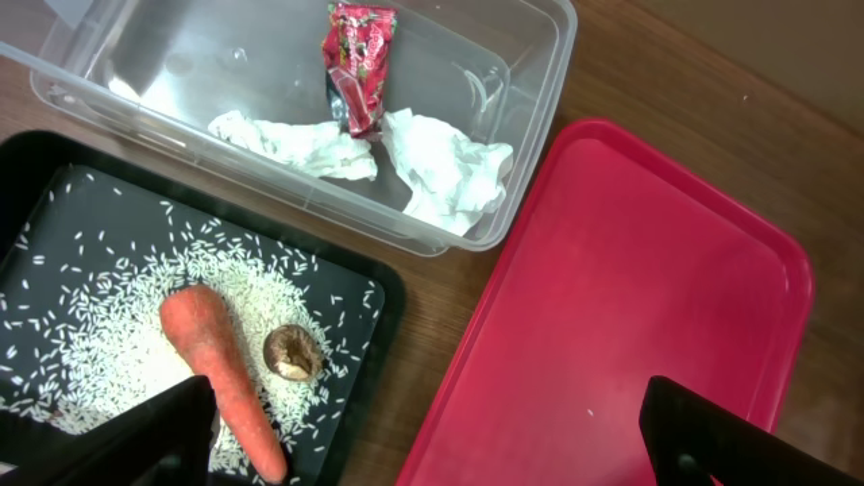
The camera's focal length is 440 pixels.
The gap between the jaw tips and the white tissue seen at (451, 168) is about 23.0 centimeters.
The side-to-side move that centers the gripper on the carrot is 15.2 centimeters to the left.
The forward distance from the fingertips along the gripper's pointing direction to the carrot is 15.8 centimeters.
